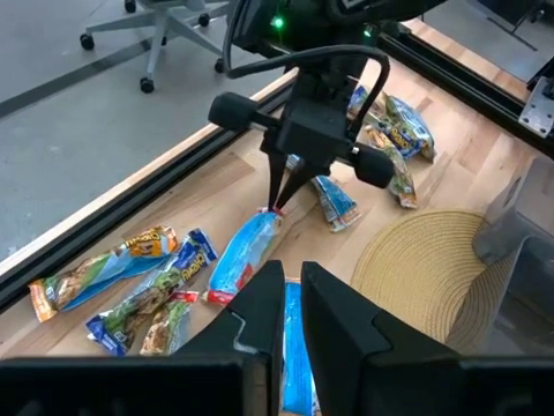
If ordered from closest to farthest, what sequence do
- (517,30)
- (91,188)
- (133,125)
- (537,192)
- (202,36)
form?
(537,192)
(91,188)
(133,125)
(202,36)
(517,30)

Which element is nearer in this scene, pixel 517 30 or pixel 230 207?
pixel 230 207

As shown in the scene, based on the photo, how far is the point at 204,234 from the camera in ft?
1.283

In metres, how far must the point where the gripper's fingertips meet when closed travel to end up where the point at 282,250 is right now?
0.296

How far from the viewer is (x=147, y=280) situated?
329 millimetres

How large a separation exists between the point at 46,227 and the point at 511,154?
1.291m

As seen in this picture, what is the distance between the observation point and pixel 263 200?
434 mm

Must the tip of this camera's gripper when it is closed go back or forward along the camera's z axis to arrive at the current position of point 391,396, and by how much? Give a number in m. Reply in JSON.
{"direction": "back", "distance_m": 0.061}

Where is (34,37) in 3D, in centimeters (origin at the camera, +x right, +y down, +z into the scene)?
(-112.6, -78.9, 166.4)

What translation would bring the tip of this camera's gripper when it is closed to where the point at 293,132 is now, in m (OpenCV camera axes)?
(0.008, -0.081, 0.194)

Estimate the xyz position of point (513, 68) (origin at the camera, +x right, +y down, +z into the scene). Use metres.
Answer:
(1.624, -0.959, 2.647)

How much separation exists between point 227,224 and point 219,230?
0.012 m

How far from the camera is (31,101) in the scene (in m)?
1.465

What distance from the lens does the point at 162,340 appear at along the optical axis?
297mm

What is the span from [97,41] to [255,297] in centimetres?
205.2

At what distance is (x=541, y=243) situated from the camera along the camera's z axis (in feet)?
1.296

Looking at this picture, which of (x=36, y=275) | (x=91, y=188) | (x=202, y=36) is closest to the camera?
(x=36, y=275)

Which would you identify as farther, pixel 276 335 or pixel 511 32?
pixel 511 32

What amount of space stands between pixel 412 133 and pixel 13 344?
0.519 m

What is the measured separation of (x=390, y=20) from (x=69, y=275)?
1.150 ft

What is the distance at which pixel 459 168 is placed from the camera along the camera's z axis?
0.556 m

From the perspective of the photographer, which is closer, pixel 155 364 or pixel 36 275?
pixel 155 364

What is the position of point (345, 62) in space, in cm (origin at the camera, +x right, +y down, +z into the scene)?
(5.9, -12.6, 32.8)

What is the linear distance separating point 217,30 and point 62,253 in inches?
77.40

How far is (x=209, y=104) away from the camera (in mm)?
1692

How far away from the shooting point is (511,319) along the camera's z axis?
429 millimetres

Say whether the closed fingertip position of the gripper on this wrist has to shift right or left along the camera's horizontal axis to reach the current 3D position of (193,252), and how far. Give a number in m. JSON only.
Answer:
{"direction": "left", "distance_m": 0.085}
